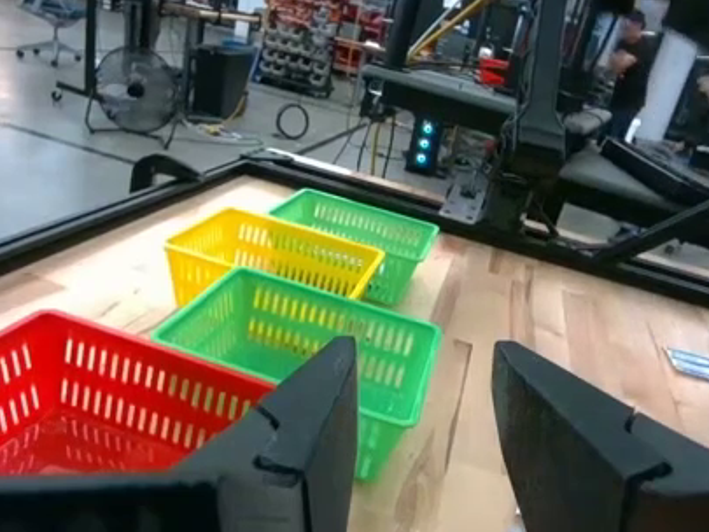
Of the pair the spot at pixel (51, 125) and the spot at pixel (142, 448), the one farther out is the spot at pixel (51, 125).
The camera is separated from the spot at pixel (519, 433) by 0.09 m.
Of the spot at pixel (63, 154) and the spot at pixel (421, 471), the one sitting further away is the spot at pixel (63, 154).
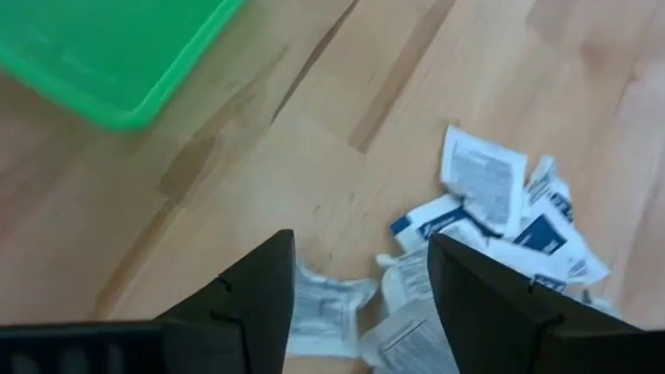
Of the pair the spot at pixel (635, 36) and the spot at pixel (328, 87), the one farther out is the spot at pixel (635, 36).
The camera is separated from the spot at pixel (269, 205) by 0.14 m.
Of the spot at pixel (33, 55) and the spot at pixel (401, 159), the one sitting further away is the spot at pixel (401, 159).
